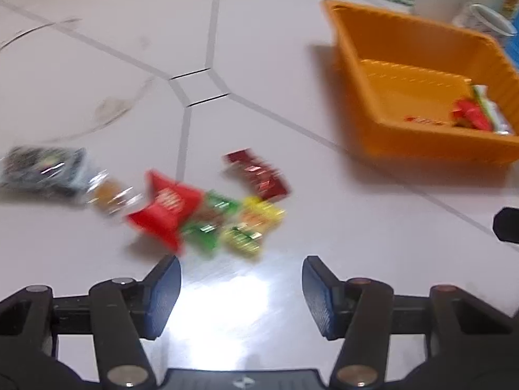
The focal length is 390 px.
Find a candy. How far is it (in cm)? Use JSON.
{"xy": [268, 185], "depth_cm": 31.9}
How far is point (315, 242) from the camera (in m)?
0.306
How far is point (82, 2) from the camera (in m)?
0.480
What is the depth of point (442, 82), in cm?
47.7
